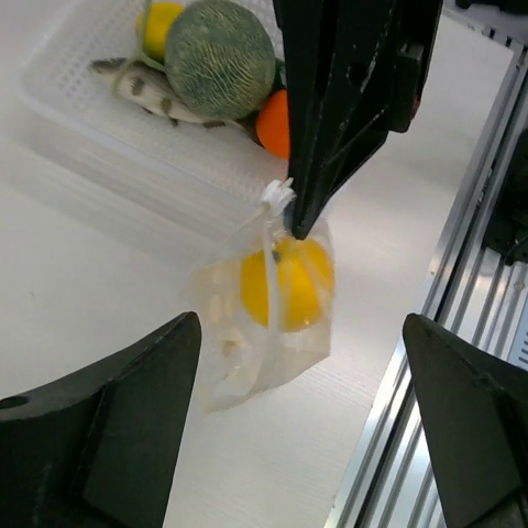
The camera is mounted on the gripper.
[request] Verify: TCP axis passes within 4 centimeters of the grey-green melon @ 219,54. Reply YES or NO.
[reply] NO
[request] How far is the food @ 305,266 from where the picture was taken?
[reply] About 21.9 centimeters from the camera.
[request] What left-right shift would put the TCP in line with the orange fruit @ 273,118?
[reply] About 4.2 centimeters left, I think.
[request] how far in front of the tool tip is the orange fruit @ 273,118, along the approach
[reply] Still 35.6 centimeters.
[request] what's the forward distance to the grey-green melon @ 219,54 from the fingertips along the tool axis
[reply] Close to 34.8 centimeters.
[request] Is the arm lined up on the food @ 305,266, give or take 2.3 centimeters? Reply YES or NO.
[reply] NO
